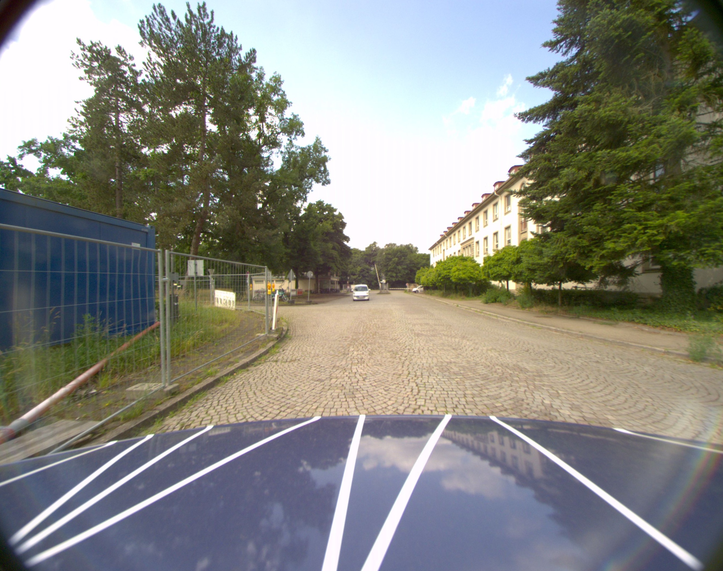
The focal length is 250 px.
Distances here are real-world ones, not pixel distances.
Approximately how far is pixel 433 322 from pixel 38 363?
11.3 metres

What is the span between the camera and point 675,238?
22.6 feet

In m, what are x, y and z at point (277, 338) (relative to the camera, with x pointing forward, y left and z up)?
(7.21, 2.43, -1.41)

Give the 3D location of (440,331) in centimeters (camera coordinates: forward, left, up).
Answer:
(927, -285, -159)

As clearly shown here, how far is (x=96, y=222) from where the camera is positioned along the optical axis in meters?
5.47

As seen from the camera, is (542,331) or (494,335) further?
(542,331)

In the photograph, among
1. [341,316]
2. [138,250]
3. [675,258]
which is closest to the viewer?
[138,250]

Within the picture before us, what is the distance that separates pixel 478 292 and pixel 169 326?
27.8m

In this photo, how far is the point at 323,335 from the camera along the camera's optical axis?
849 cm

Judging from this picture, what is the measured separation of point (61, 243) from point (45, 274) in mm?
642

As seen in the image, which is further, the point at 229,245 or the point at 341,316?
the point at 229,245

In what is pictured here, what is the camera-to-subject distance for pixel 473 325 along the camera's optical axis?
10737 millimetres

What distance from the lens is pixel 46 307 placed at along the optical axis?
464 centimetres

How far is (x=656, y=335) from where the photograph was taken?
7.85 meters

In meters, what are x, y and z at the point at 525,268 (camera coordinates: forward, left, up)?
(11.89, -7.62, 0.92)

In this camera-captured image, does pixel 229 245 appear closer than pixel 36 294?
No

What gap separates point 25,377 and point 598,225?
1353 cm

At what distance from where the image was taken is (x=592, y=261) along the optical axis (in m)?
8.79

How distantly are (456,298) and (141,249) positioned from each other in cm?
2680

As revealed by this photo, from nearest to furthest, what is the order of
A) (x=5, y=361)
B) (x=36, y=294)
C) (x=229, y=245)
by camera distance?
(x=5, y=361) → (x=36, y=294) → (x=229, y=245)

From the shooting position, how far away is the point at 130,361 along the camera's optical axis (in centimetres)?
452

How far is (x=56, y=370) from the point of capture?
3.86 metres

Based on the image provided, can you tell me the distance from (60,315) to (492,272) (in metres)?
20.6
